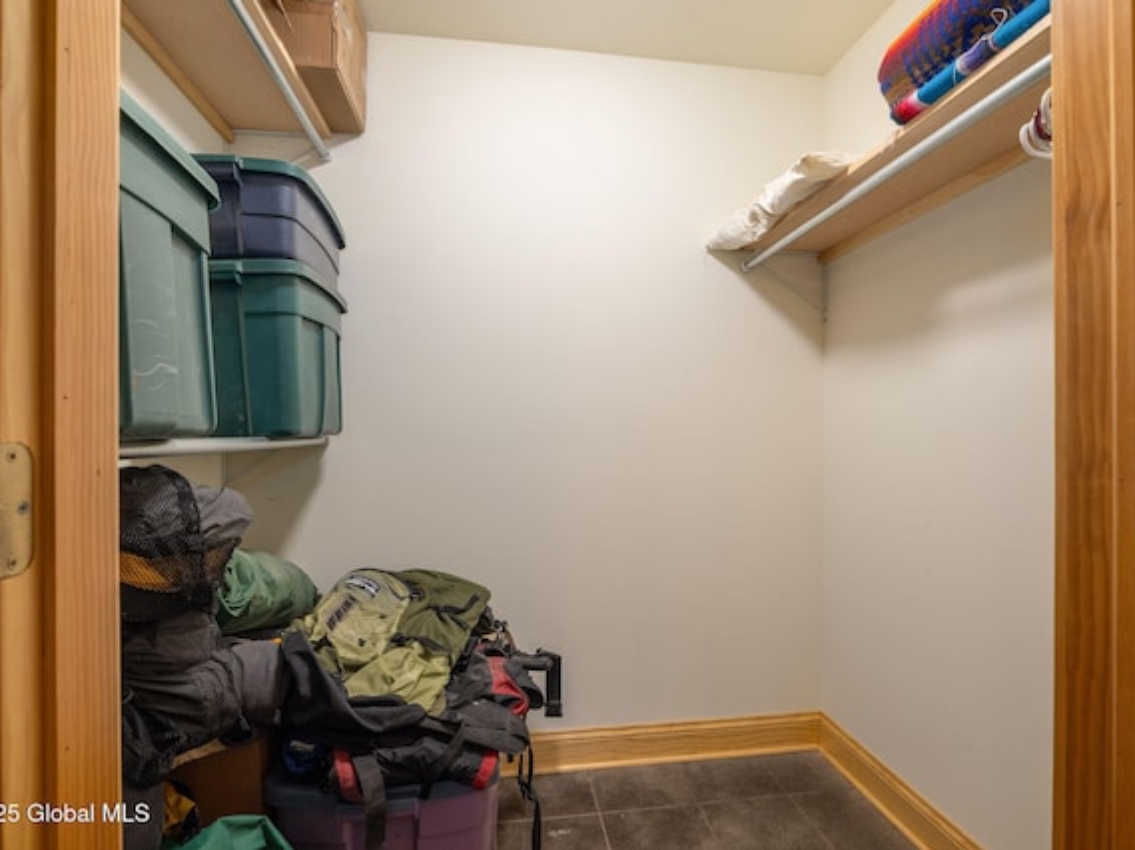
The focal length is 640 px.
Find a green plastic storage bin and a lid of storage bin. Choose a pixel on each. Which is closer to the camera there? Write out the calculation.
Green plastic storage bin: at (164, 284), depth ≈ 81.6 cm
Lid of storage bin: at (278, 170), depth ≈ 125.0 cm
Comparison: 81.6 < 125.0
Closer to the camera: green plastic storage bin
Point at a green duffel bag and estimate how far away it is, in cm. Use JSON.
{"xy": [262, 593], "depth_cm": 122.5}
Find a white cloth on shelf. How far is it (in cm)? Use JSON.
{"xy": [778, 198], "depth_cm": 145.3}
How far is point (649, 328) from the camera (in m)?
1.771
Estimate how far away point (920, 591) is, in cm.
146.7
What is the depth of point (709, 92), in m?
1.798
